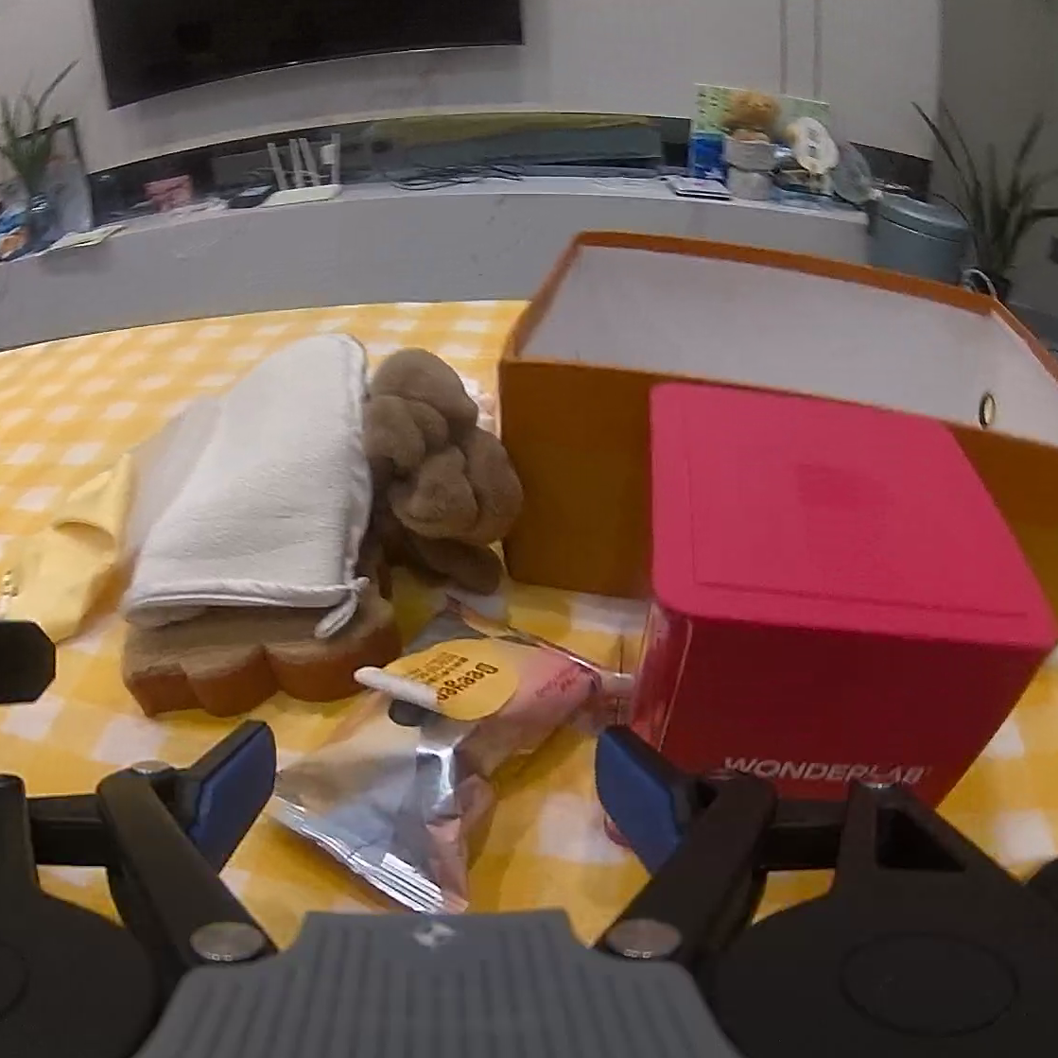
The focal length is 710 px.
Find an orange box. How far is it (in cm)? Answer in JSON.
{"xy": [630, 312], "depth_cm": 42.6}
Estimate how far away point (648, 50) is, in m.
1.411
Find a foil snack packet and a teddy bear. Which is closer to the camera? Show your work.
Foil snack packet: at (399, 795), depth ≈ 21.3 cm
Teddy bear: at (446, 479), depth ≈ 26.3 cm
Depths: 21.3 < 26.3
Closer: foil snack packet
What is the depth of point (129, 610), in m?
0.264
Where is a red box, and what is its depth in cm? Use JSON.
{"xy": [851, 615], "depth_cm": 14.8}
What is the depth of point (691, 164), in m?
1.585
